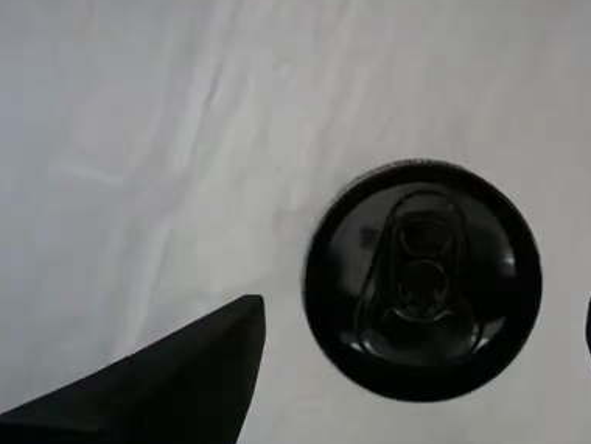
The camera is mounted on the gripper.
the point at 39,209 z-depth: 28.1 cm
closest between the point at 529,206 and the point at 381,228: The point at 381,228
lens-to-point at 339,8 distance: 25.5 cm
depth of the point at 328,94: 25.9 cm
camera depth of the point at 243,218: 26.9 cm
